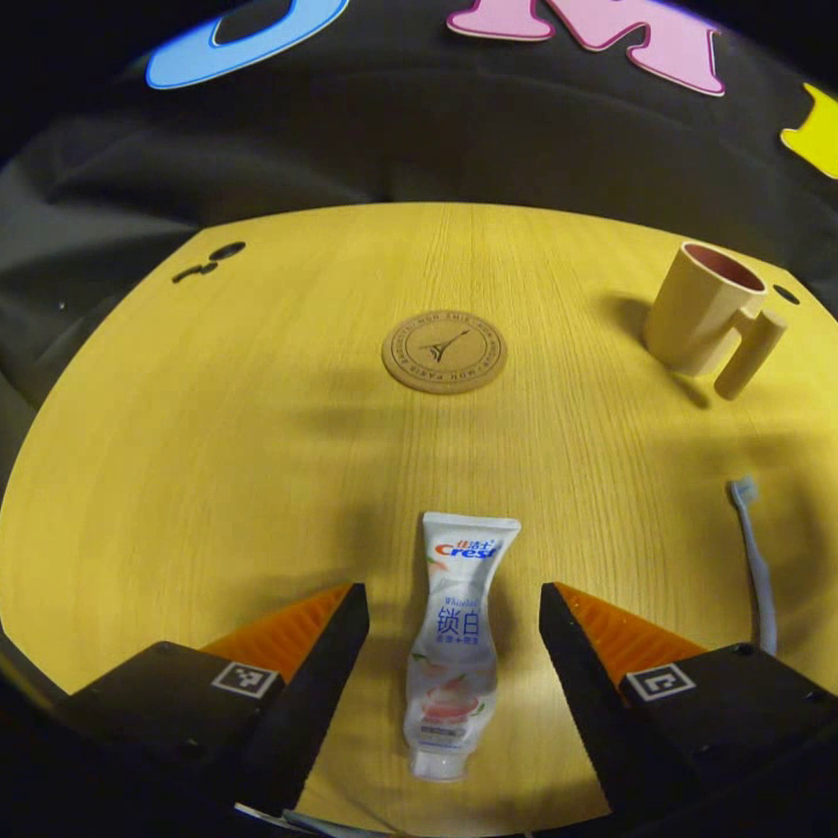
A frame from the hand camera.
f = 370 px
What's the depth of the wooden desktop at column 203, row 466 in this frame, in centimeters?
Estimated at 19.4 cm.
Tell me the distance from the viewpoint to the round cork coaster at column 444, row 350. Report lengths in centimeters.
Around 26.6 cm.
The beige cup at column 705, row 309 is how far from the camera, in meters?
0.209 m from the camera.
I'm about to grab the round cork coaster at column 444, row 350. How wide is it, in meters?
About 0.090 m.
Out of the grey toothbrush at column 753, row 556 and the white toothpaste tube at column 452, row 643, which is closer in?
the white toothpaste tube
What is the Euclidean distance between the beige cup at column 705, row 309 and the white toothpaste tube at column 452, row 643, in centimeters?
It comes to 27.7 cm.
